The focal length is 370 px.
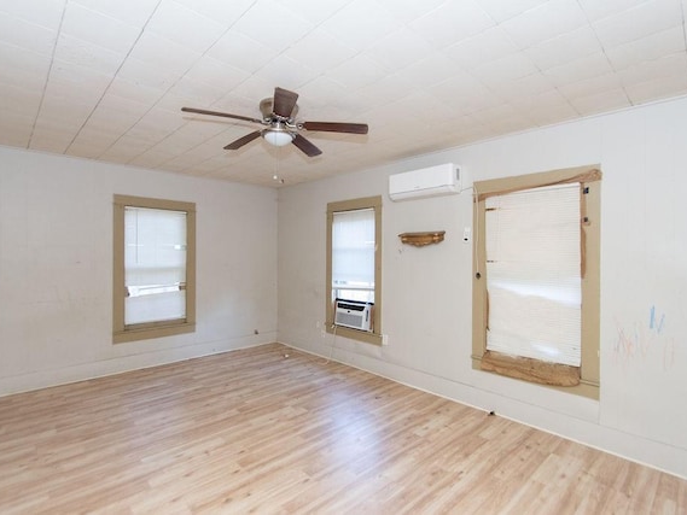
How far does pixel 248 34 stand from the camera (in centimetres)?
189

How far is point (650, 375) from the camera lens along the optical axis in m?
2.72

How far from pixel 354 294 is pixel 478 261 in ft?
6.11

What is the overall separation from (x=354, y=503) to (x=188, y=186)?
4.50 m

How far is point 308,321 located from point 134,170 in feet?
10.4

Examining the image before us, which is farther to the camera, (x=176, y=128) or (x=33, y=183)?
(x=33, y=183)

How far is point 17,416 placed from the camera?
3326 millimetres

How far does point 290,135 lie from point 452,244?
2.10 meters

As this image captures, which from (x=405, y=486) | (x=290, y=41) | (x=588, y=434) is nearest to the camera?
(x=290, y=41)

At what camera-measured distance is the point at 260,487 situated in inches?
92.7

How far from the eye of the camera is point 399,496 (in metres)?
2.29

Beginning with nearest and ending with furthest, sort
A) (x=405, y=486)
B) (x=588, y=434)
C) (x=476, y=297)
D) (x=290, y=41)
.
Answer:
(x=290, y=41)
(x=405, y=486)
(x=588, y=434)
(x=476, y=297)

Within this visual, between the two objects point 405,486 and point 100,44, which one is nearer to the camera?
point 100,44

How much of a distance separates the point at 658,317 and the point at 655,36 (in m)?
1.89

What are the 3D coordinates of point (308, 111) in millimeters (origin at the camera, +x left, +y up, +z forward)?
(276, 1140, 2849)

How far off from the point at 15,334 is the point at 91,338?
71cm

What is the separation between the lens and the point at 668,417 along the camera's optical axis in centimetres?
264

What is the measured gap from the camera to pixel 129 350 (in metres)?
4.67

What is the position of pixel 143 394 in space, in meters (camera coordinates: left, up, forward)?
(2.14, -1.47, 3.86)

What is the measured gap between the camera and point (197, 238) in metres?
5.27

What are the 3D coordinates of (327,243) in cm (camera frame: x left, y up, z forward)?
(23, 21, 534)

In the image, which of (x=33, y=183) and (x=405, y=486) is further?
(x=33, y=183)

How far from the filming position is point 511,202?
3456 millimetres
